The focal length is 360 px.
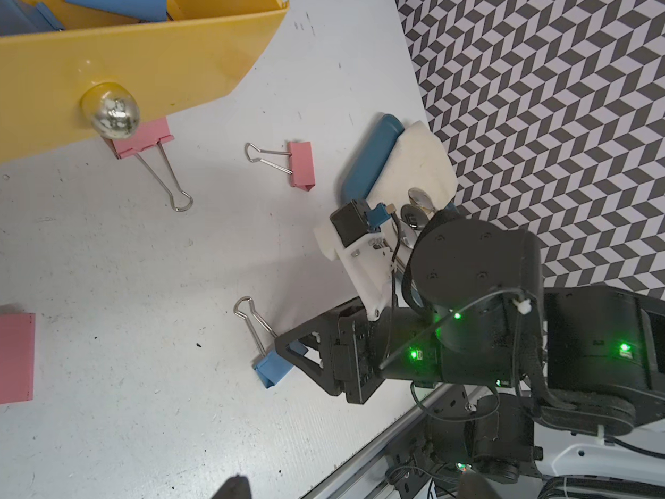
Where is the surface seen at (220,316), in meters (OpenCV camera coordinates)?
(-0.103, 0.060, 0.330)

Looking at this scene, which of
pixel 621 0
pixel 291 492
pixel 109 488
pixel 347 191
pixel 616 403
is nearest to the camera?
pixel 616 403

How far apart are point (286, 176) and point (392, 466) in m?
0.35

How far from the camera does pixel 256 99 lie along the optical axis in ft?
1.42

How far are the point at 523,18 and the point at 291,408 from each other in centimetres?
68.5

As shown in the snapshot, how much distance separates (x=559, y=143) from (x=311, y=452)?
1.982ft

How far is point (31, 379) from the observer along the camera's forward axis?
0.732 feet

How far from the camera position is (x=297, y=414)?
35.7 centimetres

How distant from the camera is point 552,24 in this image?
1.974 feet

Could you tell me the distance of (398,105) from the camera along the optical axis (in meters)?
0.65

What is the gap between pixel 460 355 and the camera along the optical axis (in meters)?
0.24

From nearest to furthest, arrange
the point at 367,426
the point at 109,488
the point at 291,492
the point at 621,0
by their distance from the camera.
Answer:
the point at 109,488 < the point at 291,492 < the point at 367,426 < the point at 621,0

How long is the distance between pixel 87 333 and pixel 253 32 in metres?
0.22

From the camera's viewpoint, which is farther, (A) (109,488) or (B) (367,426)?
(B) (367,426)

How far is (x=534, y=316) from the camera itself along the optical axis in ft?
0.66

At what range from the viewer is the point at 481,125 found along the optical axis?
69.3 centimetres

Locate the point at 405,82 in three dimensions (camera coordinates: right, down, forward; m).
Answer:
(0.138, -0.283, 0.681)

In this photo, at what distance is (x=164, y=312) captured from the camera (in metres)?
0.30

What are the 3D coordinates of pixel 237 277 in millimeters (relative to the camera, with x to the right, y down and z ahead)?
(-92, 29, 352)

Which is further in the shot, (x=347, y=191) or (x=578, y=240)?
(x=578, y=240)

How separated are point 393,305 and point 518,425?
0.698ft

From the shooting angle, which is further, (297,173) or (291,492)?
(297,173)

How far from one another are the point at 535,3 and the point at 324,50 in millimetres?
366
